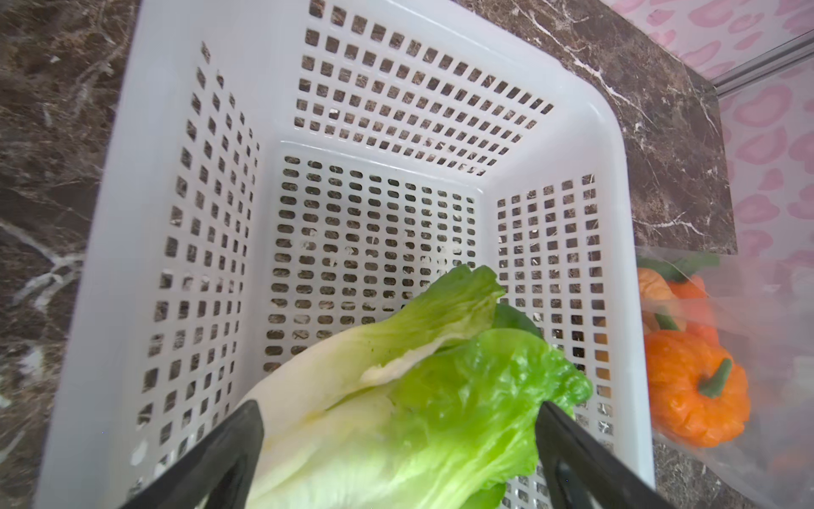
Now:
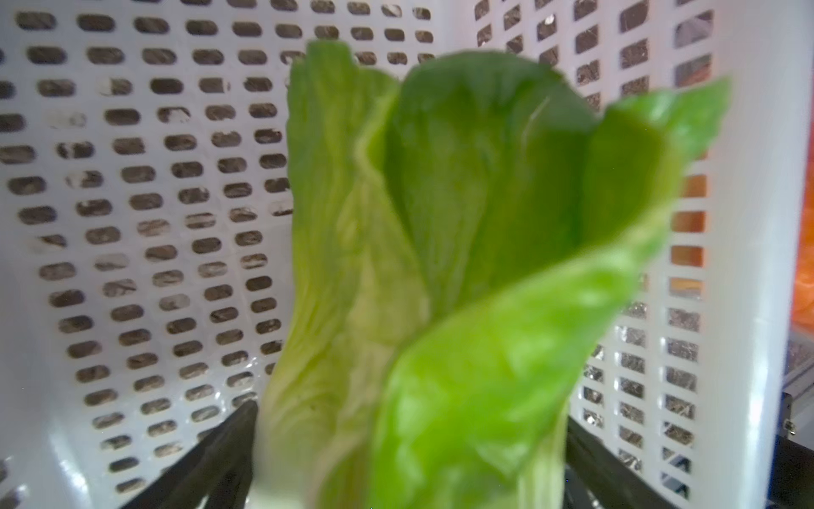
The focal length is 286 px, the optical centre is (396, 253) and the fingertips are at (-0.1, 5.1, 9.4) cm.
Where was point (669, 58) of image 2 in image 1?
[591, 325]
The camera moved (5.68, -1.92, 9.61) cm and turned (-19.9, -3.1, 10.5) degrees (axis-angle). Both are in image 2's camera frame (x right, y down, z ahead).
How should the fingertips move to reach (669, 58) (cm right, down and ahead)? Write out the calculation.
In image 1: (591, 325)
Lens distortion: small, but non-square pixels can throw off triangulation
Depth by eye ≈ 8.5 cm
Right of the camera ≈ 8.1 cm
Down from the camera ≈ -5.4 cm
Offset = (right, down, depth) - fingertips = (8.1, -5.4, 8.5) - (-0.1, 5.1, 9.4) = (8.2, -10.5, -0.9) cm
Between the fingers? no
